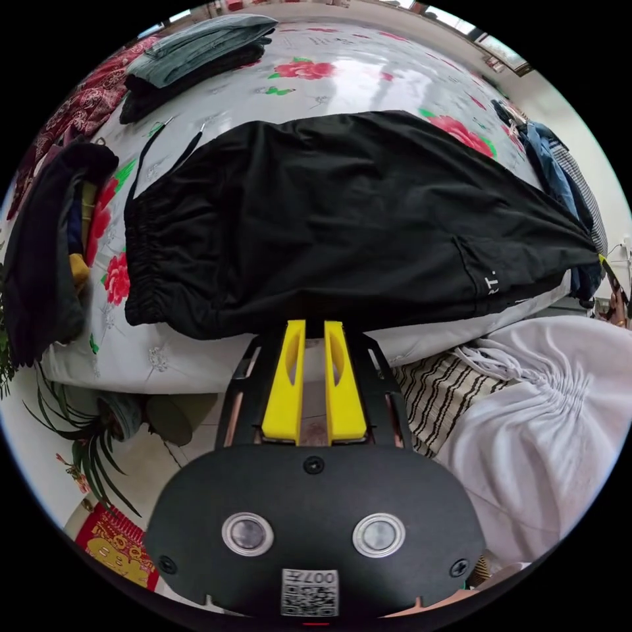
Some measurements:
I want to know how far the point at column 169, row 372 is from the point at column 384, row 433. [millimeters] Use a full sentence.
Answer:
Measured in 3D, the distance from the point at column 169, row 372 to the point at column 384, row 433 is 286 mm.
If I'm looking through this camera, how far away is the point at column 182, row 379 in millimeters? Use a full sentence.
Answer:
The point at column 182, row 379 lies at roughly 215 mm from the camera.
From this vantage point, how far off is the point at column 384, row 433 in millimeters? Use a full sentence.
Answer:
From the viewpoint of this photo, the point at column 384, row 433 is 60 mm away.
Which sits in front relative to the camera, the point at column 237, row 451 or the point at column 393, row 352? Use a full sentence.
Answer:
Looking at the point at column 237, row 451 and the point at column 393, row 352, the camera sits closer to the point at column 237, row 451.
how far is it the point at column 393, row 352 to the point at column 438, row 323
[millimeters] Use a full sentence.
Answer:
Measured in 3D, the distance from the point at column 393, row 352 to the point at column 438, row 323 is 82 mm.
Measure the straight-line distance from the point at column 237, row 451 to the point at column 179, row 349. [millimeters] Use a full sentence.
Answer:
Measured in 3D, the distance from the point at column 237, row 451 to the point at column 179, row 349 is 228 mm.
